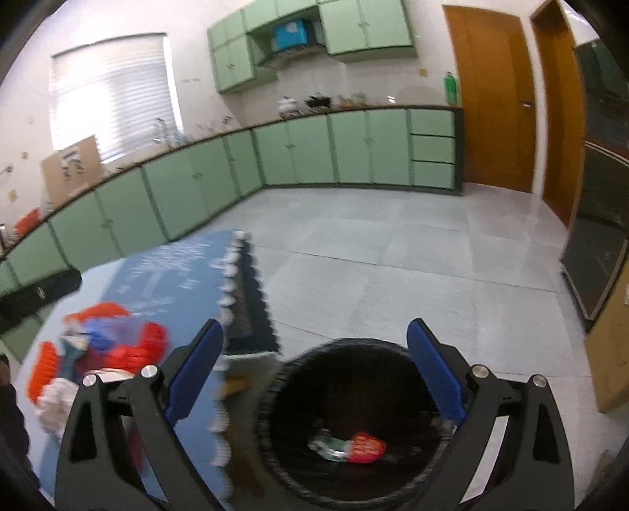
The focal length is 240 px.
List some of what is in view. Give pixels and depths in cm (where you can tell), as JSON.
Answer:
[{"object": "blue snowflake tablecloth", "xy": [184, 275], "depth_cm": 37.8}, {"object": "silvery scrap", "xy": [328, 448]}, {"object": "orange basket", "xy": [43, 373]}, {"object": "round black bin", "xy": [274, 444], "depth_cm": 31.9}, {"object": "grey tiled floor", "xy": [393, 256], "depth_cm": 121.1}, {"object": "crushed red can", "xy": [365, 446]}]

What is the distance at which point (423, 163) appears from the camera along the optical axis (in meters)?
1.780

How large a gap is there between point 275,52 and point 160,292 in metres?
2.604

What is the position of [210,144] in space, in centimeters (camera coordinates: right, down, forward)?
(-98.8, -106.6, 192.9)

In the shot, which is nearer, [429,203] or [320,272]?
[320,272]

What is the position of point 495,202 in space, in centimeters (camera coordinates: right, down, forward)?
(153.2, -47.2, 159.7)

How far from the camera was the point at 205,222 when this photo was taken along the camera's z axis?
6.841 feet

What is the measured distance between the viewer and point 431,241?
126.0 cm

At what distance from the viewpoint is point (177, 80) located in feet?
5.902

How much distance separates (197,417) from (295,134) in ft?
7.996

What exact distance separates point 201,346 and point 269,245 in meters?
1.455

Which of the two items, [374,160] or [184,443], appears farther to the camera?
[374,160]

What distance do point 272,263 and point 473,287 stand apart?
3.438ft

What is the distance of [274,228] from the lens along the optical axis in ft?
5.644

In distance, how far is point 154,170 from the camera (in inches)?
59.17

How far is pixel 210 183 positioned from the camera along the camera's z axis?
2.032 m

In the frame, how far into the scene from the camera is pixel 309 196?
86.75 inches

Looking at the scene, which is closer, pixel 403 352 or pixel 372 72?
pixel 403 352
